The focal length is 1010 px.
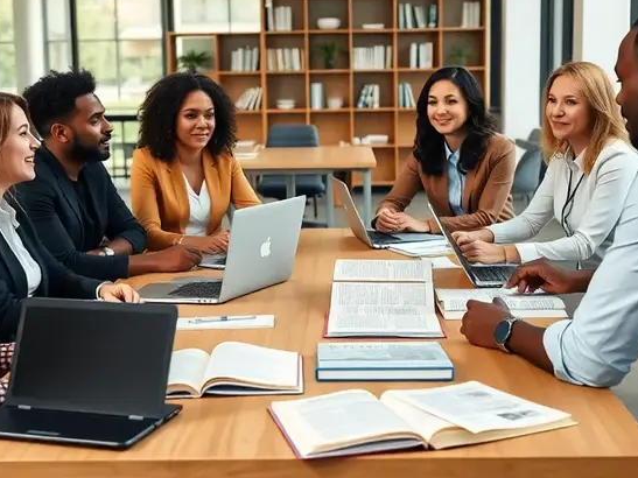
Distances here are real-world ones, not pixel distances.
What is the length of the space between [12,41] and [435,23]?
469 centimetres

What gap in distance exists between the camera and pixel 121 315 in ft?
5.30

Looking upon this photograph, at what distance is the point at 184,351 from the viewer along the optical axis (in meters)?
1.98

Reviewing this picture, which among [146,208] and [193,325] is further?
[146,208]

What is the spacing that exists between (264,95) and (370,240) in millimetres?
7081

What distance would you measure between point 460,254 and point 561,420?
1.14m

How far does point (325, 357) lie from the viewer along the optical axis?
6.28ft

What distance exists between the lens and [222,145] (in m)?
4.00

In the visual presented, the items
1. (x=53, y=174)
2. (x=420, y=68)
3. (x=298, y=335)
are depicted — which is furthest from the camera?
(x=420, y=68)

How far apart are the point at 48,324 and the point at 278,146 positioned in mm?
6269

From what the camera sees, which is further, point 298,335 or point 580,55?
point 580,55

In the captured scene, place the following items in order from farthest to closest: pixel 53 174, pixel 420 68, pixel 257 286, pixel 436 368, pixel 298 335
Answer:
1. pixel 420 68
2. pixel 53 174
3. pixel 257 286
4. pixel 298 335
5. pixel 436 368

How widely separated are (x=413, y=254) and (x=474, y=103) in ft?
3.37

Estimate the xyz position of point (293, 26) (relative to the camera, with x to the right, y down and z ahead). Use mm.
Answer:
(-263, -2186, 10333)

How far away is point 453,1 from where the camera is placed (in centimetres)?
1029

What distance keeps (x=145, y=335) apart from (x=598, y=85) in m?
2.15

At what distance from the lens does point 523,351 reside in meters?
1.95

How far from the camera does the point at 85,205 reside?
3503 millimetres

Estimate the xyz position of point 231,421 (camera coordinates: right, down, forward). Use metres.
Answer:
(-0.14, 0.29, 1.62)

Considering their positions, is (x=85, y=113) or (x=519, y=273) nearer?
(x=519, y=273)

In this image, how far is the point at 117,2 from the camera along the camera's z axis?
1103 cm

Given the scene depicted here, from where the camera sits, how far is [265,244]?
2596mm

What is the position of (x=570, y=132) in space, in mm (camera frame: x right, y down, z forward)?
(837, -355, 3355)
